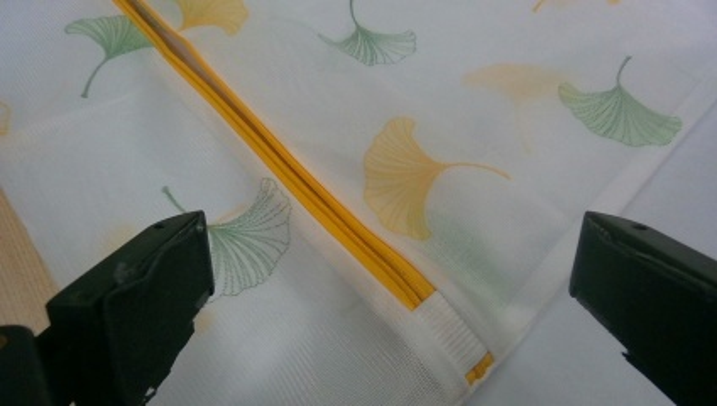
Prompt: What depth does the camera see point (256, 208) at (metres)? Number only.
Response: 0.150

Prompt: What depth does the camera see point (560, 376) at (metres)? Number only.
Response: 0.130

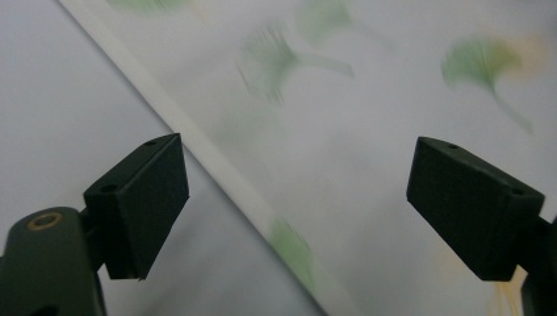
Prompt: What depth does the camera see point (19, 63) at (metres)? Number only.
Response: 0.154

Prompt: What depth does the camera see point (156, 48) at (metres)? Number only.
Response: 0.168

